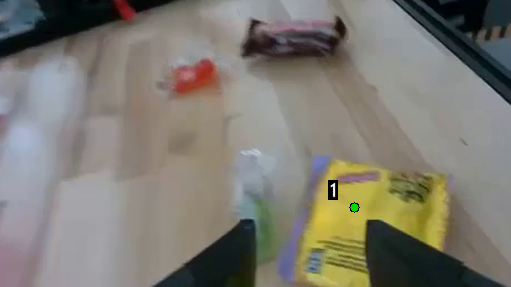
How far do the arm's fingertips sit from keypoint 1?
84 mm

